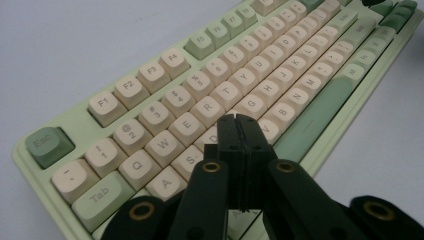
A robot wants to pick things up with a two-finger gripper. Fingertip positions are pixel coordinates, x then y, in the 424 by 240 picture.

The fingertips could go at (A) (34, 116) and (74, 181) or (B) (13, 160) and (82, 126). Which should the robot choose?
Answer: B

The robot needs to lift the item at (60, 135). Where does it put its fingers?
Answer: [[11, 199], [81, 103]]

